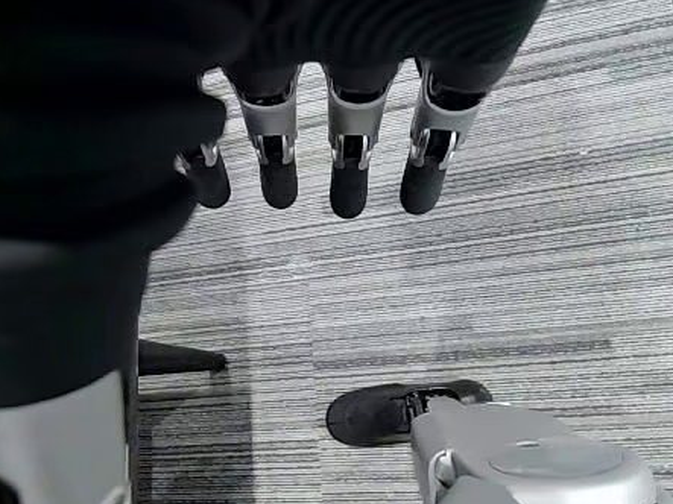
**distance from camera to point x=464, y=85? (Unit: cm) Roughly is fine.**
Approximately 12 cm.

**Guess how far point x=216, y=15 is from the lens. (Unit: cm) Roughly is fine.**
It's about 6 cm away.

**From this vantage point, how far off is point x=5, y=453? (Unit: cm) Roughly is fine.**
Somewhere near 6 cm.

